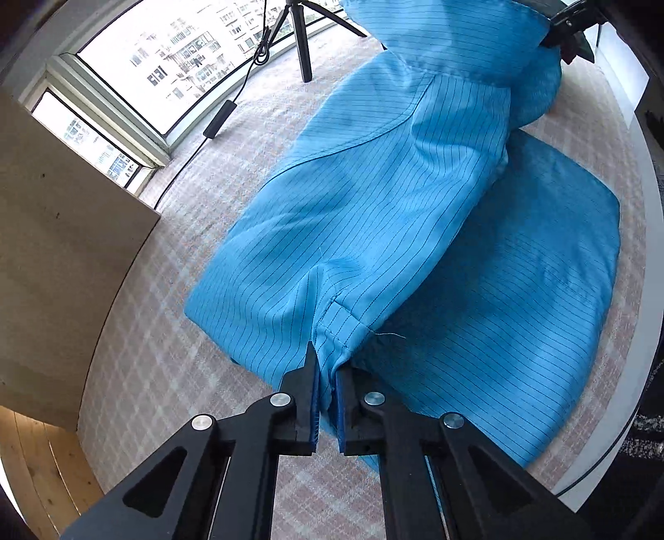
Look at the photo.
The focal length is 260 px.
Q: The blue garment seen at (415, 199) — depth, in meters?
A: 0.137 meters
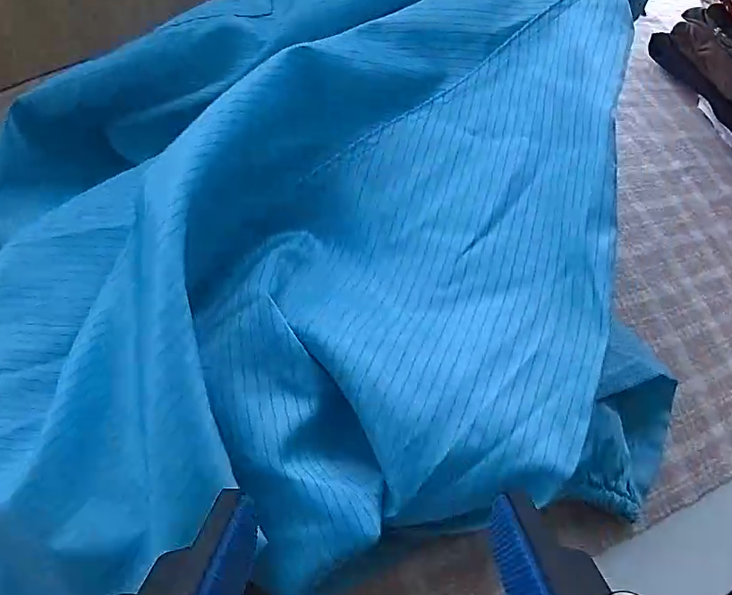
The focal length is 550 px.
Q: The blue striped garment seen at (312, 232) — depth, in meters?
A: 0.266 meters
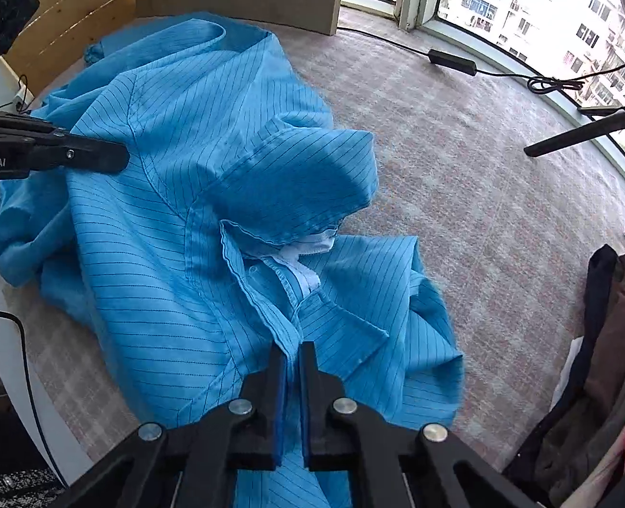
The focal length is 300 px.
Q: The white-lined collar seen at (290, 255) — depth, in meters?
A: 0.176 meters
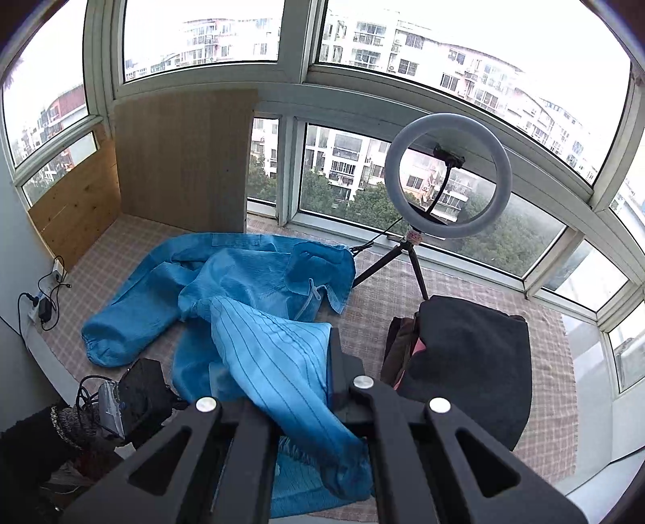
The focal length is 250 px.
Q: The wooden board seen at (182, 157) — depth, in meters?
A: 0.524 meters
